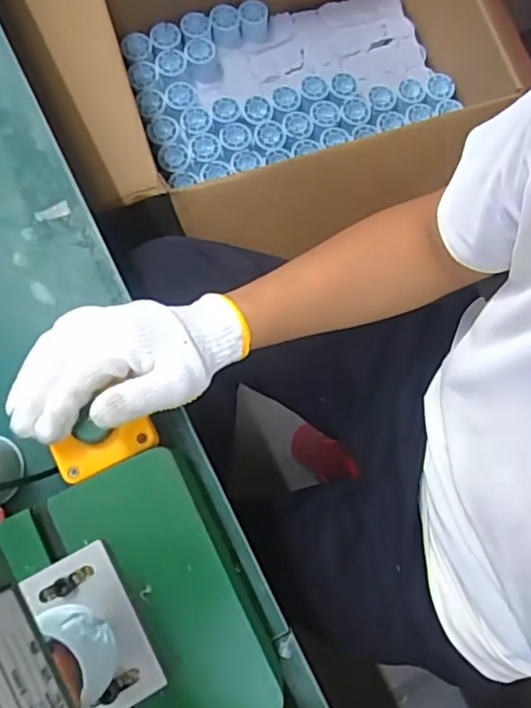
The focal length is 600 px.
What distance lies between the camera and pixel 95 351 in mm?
408

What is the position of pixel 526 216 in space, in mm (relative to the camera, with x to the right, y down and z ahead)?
(163, -87, 357)

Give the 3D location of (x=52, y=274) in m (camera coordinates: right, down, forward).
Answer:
(-0.176, -0.068, 0.512)

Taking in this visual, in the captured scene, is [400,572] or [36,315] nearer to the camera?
[36,315]

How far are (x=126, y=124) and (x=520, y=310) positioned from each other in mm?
809

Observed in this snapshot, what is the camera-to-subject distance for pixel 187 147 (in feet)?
3.51

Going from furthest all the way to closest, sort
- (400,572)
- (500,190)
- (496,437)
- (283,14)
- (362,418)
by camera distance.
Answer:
(283,14), (362,418), (400,572), (496,437), (500,190)

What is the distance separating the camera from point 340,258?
50.3 centimetres

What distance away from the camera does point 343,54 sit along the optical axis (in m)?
1.16

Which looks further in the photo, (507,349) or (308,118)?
(308,118)

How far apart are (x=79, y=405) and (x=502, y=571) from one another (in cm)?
37.6

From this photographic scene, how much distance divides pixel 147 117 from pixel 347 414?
72.9cm

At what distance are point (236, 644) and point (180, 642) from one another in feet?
0.12

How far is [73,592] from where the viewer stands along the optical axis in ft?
1.28

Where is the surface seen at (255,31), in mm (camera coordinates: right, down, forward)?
(-16, -630, 1145)

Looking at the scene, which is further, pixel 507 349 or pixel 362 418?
pixel 362 418

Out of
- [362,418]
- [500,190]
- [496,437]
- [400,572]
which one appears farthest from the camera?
[362,418]

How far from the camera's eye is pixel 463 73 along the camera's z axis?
1072mm

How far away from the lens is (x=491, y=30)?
1007 millimetres

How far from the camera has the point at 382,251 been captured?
1.664 feet

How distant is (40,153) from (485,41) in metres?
0.86

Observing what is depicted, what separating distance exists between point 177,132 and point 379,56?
0.44 m

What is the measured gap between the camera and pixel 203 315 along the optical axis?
464mm
